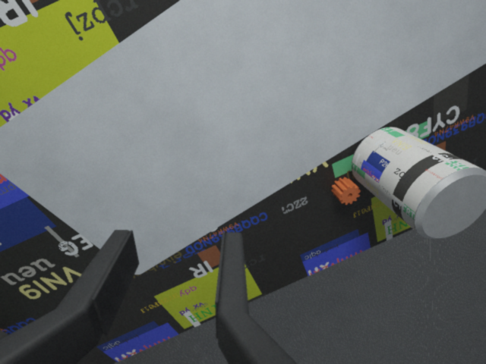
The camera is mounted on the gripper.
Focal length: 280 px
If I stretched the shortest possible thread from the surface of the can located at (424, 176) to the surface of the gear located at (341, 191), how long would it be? 0.5 cm
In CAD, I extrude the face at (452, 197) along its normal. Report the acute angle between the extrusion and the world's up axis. 0 degrees
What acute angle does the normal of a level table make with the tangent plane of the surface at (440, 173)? 0 degrees
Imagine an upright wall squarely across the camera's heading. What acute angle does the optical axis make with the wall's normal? 58 degrees
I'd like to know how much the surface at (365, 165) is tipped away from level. 90 degrees
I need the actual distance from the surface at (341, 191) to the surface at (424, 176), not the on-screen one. 9.9 cm
